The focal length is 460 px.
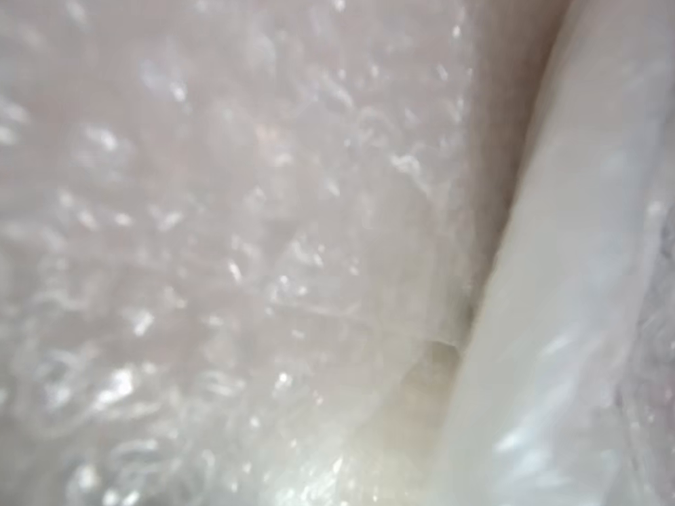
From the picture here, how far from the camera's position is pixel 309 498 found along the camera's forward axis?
0.114 meters

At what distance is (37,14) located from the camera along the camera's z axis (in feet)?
0.164

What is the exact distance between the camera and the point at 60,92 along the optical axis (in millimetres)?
53

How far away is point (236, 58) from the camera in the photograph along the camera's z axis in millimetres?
69

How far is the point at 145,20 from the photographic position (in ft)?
0.192

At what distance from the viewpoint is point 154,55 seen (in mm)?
60
